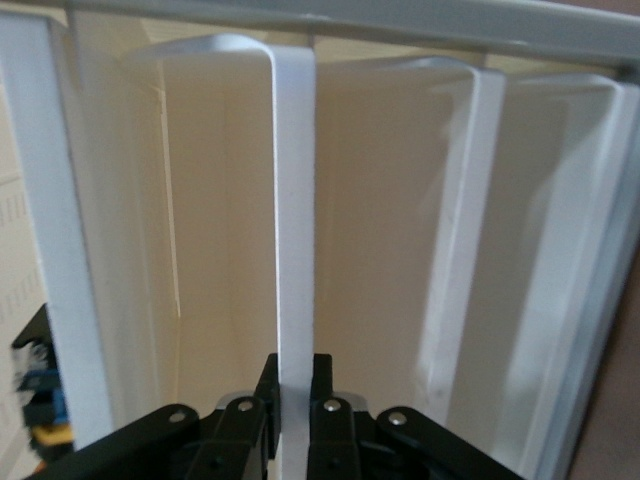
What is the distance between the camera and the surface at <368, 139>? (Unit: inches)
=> 7.5 inches
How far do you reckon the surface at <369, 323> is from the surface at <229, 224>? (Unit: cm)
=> 26.7 centimeters
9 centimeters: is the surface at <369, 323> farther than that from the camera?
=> yes
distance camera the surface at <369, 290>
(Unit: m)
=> 0.210 meters
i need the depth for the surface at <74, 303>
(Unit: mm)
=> 110 millimeters
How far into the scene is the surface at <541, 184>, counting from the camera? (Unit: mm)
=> 190 millimeters
